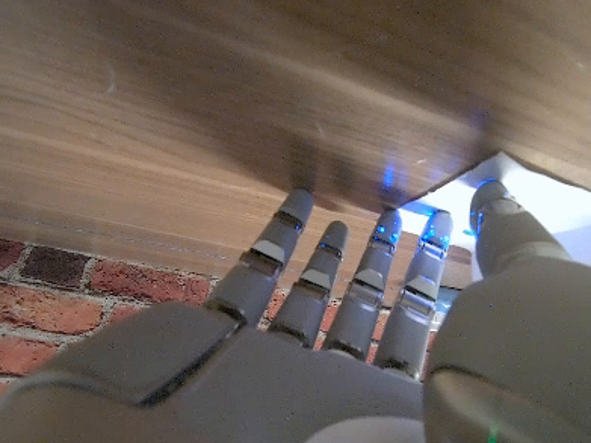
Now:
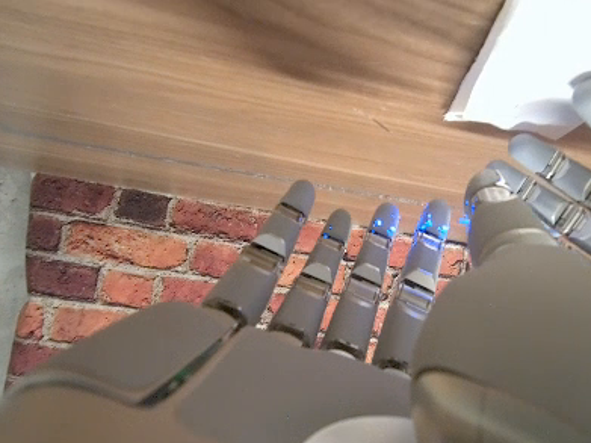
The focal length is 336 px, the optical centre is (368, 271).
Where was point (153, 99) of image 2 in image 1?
[45, 186]
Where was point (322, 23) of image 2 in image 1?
[192, 159]
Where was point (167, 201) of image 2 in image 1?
[84, 261]
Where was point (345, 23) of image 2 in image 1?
[213, 162]
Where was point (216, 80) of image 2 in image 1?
[106, 182]
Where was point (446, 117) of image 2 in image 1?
hidden
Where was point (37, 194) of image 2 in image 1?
out of view
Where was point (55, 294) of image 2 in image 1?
out of view
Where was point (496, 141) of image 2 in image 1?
hidden
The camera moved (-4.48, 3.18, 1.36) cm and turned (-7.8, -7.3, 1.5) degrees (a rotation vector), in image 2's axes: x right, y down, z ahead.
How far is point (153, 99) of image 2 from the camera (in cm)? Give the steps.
Same point in image 1: (45, 186)
Lens distortion: small, but non-square pixels can throw off triangulation
Estimated depth ~ 24.4 cm
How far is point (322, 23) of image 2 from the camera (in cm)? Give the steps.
Same point in image 1: (192, 159)
Lens distortion: small, but non-square pixels can throw off triangulation
Estimated depth ~ 14.8 cm
